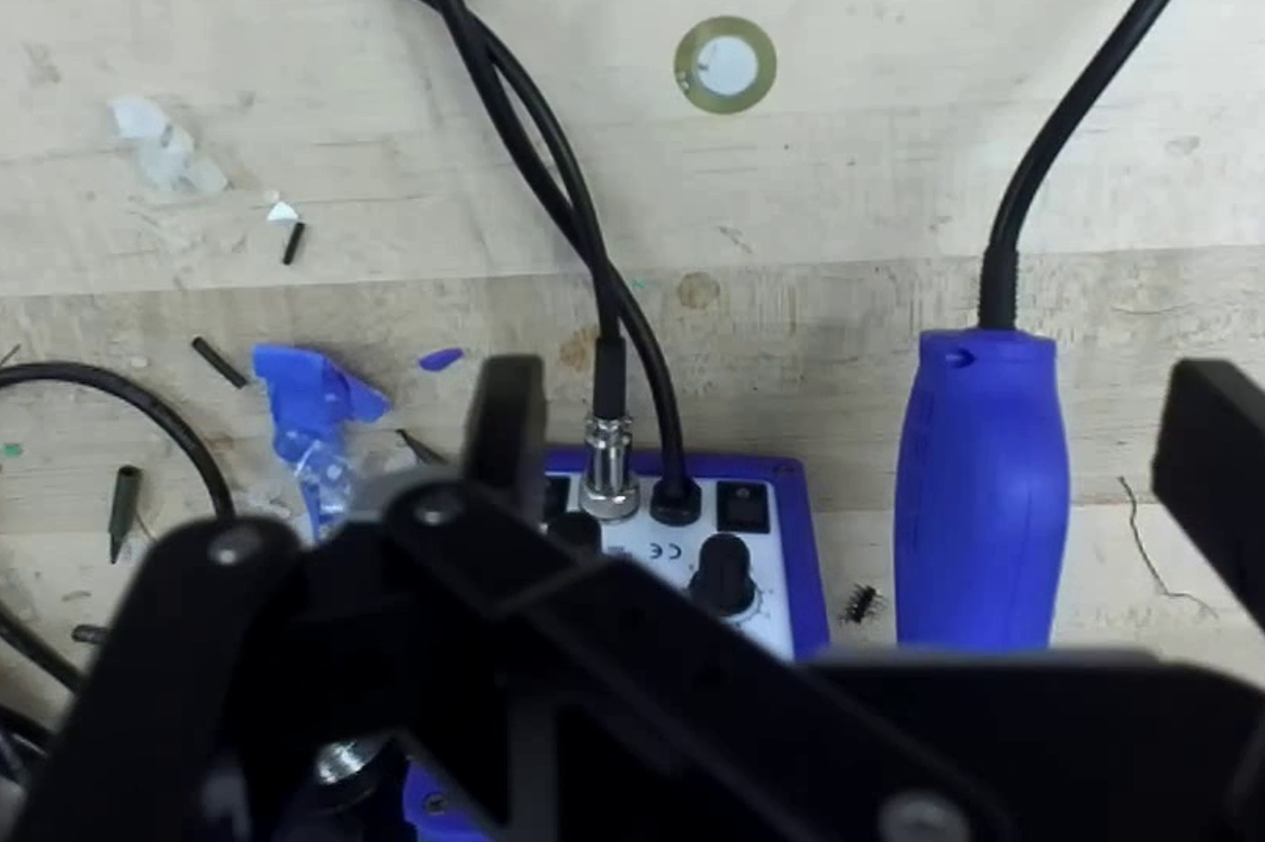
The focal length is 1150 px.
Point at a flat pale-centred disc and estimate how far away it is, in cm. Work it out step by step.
Location: (727, 66)
Edges: (673, 65), (777, 65)
Size in pixels = 777 - 673 = 104 px
True size: about 2.7 cm
Distance from the camera = focal length * true size / size in pixels = 1150 * 2.7 / 104 = 29.9 cm
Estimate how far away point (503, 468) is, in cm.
12.5
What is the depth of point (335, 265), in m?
0.338
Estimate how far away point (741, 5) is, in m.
0.296
